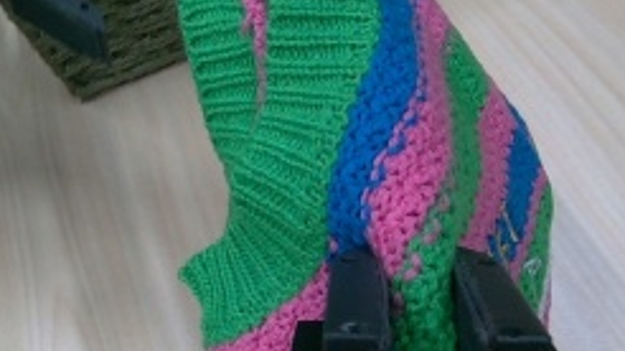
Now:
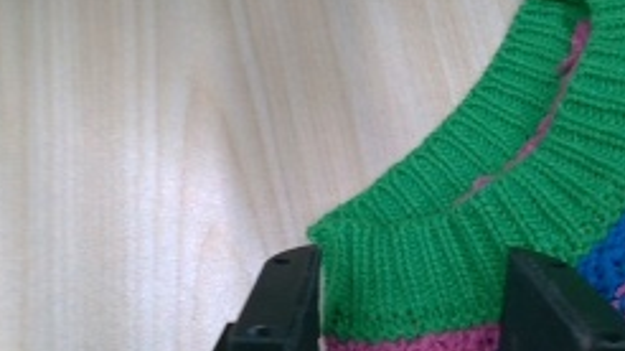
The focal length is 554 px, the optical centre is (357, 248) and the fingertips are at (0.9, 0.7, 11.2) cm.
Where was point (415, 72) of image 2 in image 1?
[167, 266]
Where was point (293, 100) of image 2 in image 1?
[108, 293]
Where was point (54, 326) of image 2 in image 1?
out of view
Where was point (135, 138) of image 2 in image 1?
[27, 329]
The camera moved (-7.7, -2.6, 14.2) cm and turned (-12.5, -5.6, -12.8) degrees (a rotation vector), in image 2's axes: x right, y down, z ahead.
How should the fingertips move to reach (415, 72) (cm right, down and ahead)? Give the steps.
Same point in image 1: (167, 266)
Lens distortion: small
Corrected for the turn = (167, 266) rotated by (12.5, 5.6, 12.8) degrees = (236, 109)
Shift in x = 236 - 415 = -179 px
Pixels from centre = 236 - 357 = -121 px
Depth = (focal length * move right - pixels from centre * move ahead) / shift = (554 * (-7.7) - (-121) * 14.2) / (-179) = (-4265.8 - (-1718.2)) / (-179) = -2547.6 / (-179) = 14.2 cm
Right of the camera = (x - centre x) * depth / focal length = (415 - 357) * 14.2 / 554 = 1.5 cm
Down from the camera = (y - centre y) * depth / focal length = (72 - 248) * 14.2 / 554 = -4.5 cm
Offset = (right, down, depth) - fingertips = (1.5, -4.5, 14.2) - (0.9, 0.7, 11.2) = (0.6, -5.2, 3.0) cm
Would the fingertips close on that exact spot? no
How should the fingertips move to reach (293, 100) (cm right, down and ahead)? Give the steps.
Same point in image 1: (108, 293)
Lens distortion: small
Corrected for the turn = (108, 293) rotated by (12.5, 5.6, 12.8) degrees = (177, 124)
Shift in x = 177 - 293 = -116 px
Pixels from centre = 177 - 357 = -180 px
Depth = (focal length * move right - pixels from centre * move ahead) / shift = (554 * (-7.7) - (-180) * 14.2) / (-116) = (-4265.8 - (-2556)) / (-116) = -1709.8 / (-116) = 14.7 cm
Right of the camera = (x - centre x) * depth / focal length = (293 - 357) * 14.7 / 554 = -1.7 cm
Down from the camera = (y - centre y) * depth / focal length = (100 - 248) * 14.7 / 554 = -3.9 cm
Offset = (right, down, depth) - fingertips = (-1.7, -3.9, 14.7) - (0.9, 0.7, 11.2) = (-2.6, -4.6, 3.5) cm
Would the fingertips close on that exact spot? no
